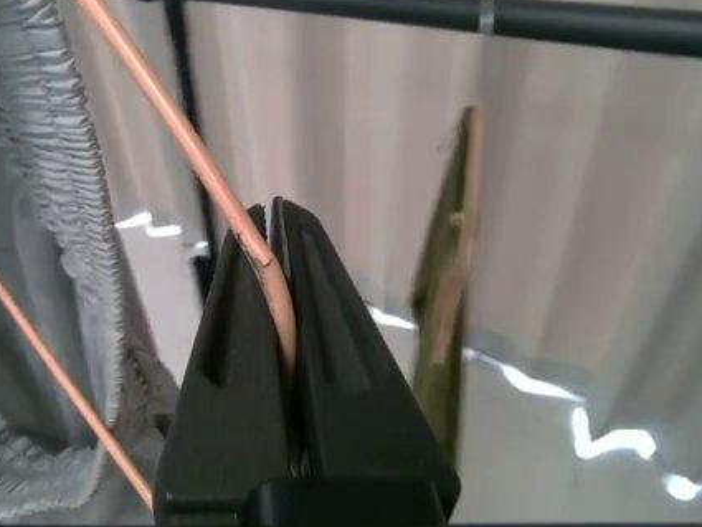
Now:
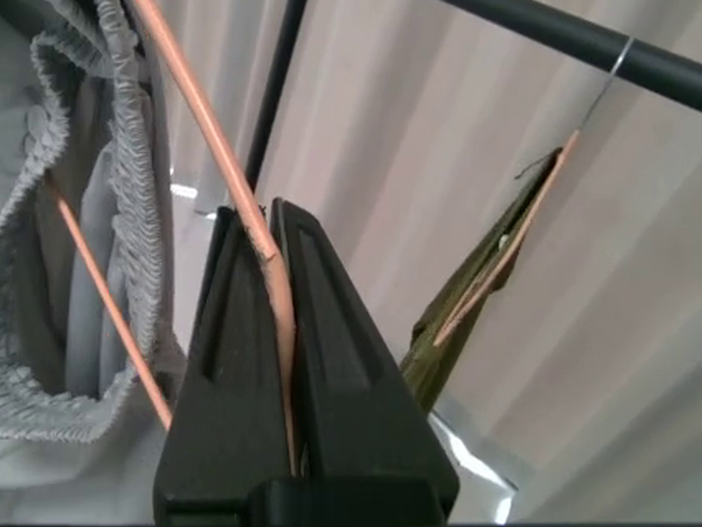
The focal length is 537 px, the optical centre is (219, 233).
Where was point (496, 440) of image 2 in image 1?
[545, 356]
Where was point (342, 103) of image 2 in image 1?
[276, 97]
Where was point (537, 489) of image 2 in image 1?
[601, 393]
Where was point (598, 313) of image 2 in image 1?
[590, 205]
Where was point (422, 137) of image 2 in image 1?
[362, 102]
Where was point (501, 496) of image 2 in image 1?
[571, 407]
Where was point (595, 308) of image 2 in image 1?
[585, 202]
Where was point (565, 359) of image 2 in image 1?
[577, 259]
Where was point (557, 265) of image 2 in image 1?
[534, 174]
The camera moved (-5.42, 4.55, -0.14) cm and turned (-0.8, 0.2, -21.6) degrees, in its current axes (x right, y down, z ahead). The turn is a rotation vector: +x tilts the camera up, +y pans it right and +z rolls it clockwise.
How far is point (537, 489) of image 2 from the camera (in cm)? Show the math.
Same point in image 1: (601, 393)
Lens distortion: too large to triangulate
Depth by eye ≈ 122.7 cm
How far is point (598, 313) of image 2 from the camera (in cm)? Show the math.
Same point in image 1: (590, 205)
Lens distortion: too large to triangulate
Depth by eye ≈ 103.8 cm
